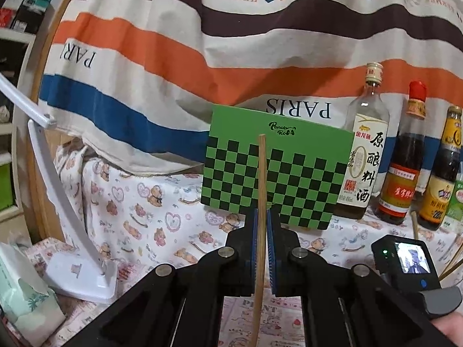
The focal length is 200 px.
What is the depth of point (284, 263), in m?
0.073
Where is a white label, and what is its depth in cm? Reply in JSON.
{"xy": [363, 152], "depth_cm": 27.4}
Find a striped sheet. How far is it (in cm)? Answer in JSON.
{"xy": [227, 24], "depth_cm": 29.3}
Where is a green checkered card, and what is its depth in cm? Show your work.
Pixel: (293, 152)
Endpoints: (206, 152), (342, 182)
Size in the image = sqrt((342 - 206)^2 + (182 - 152)^2) = 139 px
Real size ≈ 17.3 cm
Distance = focal length * real size / size in the image = 200 * 17.3 / 139 = 24.9 cm
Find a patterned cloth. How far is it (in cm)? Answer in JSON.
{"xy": [156, 217], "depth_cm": 29.9}
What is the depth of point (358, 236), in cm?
26.5
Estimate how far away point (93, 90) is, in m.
0.257
